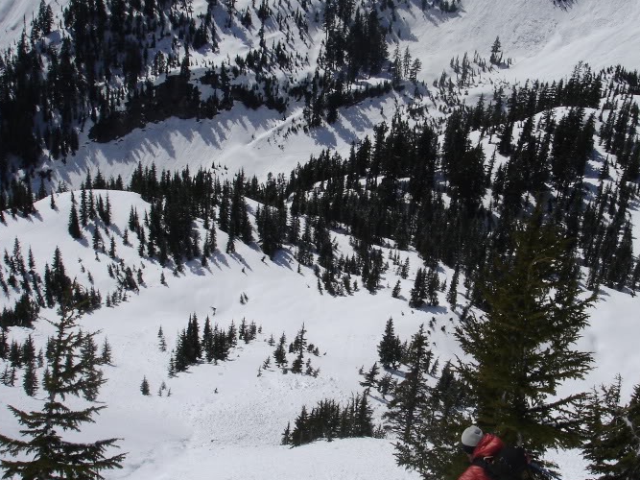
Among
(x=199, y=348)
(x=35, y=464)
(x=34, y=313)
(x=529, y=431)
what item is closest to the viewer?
(x=529, y=431)

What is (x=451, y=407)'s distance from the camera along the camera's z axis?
663 inches

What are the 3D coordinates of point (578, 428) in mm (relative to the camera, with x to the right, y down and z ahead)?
(6379, 4687, 11270)

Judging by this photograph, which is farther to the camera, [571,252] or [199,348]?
[199,348]

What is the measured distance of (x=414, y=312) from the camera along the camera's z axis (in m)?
70.0

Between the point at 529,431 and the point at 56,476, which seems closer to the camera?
the point at 529,431

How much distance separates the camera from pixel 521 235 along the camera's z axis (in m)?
12.3

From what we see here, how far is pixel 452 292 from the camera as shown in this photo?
3006 inches

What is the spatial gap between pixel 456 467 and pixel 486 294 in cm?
486

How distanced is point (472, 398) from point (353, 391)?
4666cm

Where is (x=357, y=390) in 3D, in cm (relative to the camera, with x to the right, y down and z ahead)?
(469, 1828, 5873)

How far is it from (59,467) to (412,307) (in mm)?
62550

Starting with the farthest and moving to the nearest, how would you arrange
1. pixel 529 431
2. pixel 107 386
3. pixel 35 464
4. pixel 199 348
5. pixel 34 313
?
pixel 34 313 > pixel 199 348 > pixel 107 386 > pixel 35 464 > pixel 529 431

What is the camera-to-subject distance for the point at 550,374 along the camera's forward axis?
11.1 metres

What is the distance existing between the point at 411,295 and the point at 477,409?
63.8 metres

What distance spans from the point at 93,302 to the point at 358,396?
156 ft

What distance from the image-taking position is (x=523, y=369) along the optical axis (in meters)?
11.3

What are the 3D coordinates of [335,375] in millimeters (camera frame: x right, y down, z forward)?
(2138, 17184, 61433)

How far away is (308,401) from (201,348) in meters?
21.0

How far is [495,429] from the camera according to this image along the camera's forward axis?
453 inches

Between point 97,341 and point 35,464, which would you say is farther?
point 97,341

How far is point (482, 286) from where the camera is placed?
529 inches

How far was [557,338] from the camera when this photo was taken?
1134cm
